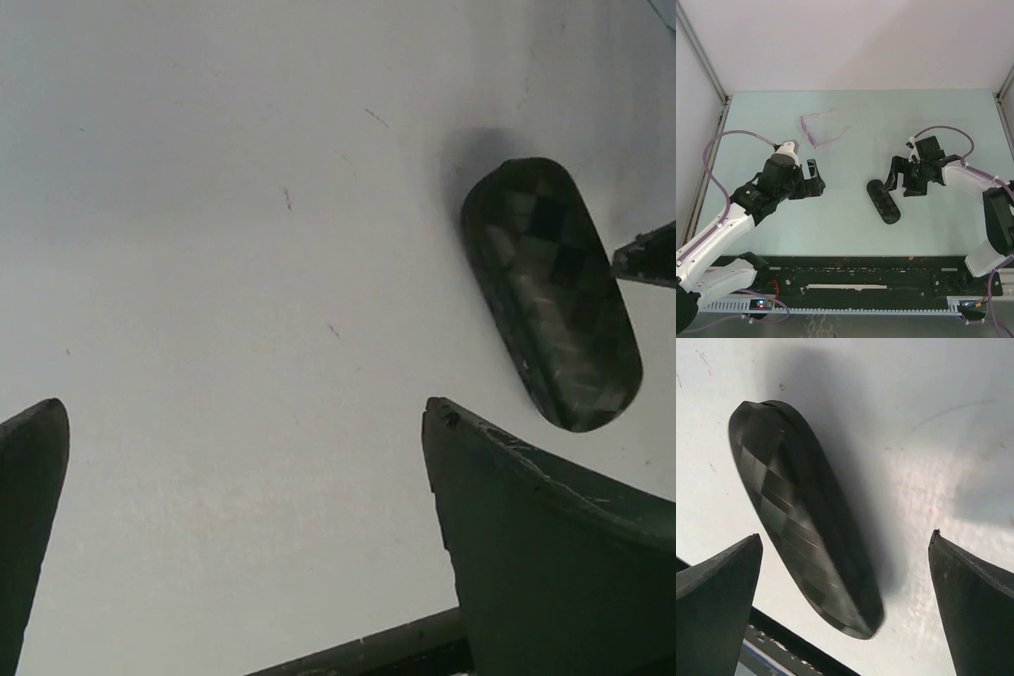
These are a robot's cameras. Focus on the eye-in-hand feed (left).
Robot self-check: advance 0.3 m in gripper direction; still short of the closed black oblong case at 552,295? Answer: No
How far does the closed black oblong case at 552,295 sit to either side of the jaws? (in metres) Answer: Right: 0.159 m
